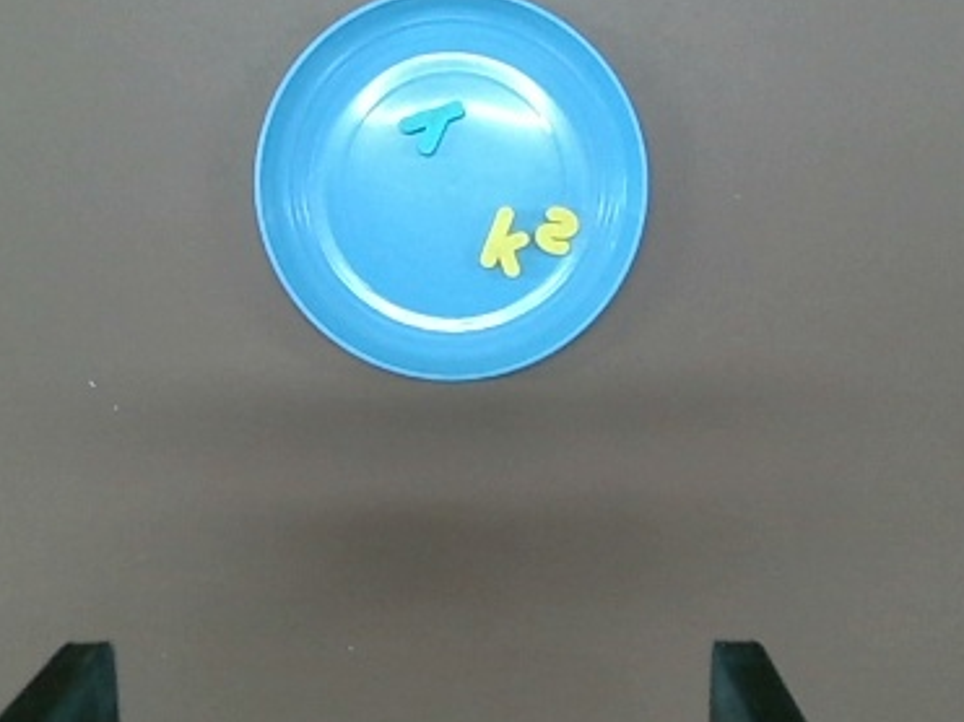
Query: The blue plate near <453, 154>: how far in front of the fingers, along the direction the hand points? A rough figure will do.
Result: 37 centimeters
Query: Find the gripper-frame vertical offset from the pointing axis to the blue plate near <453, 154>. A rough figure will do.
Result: up: 10 centimeters
